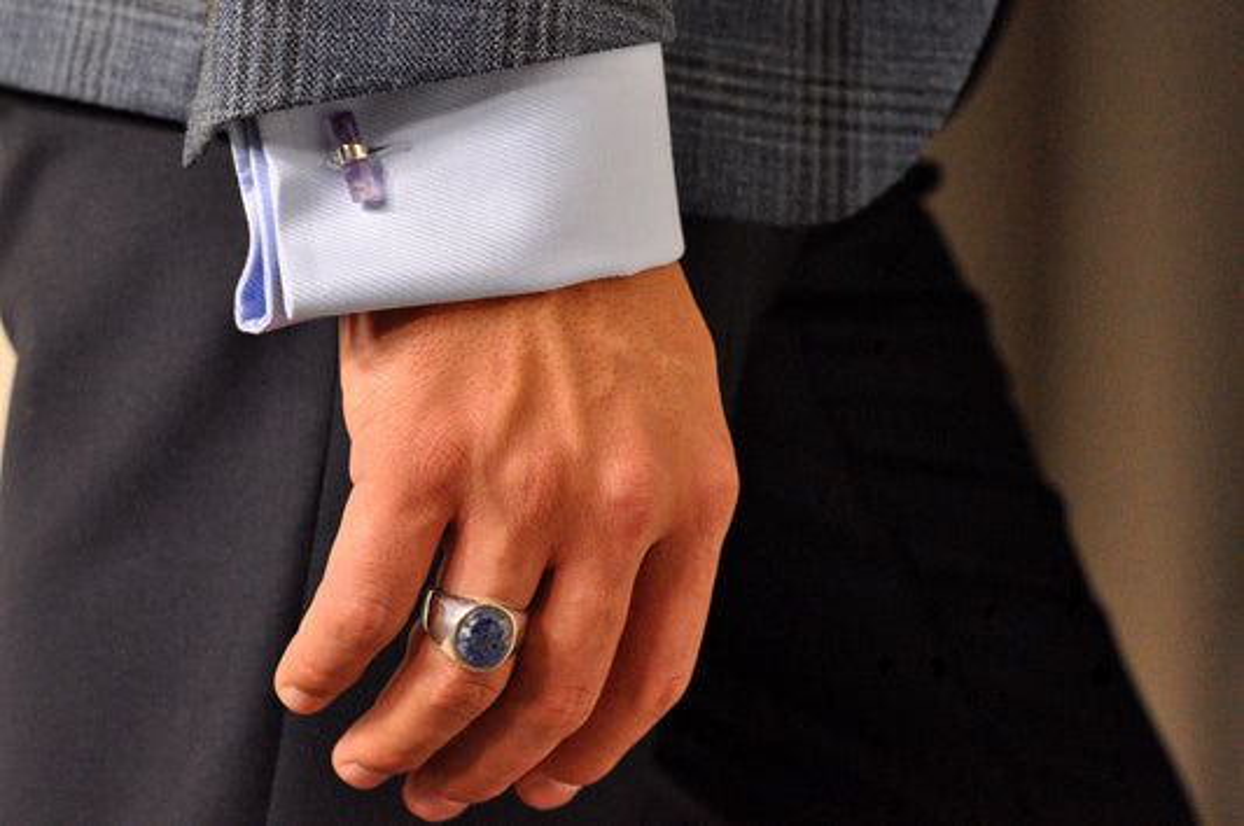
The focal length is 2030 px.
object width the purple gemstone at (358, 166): 6 millimeters
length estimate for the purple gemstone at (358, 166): 22 millimeters
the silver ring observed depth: 446 millimeters
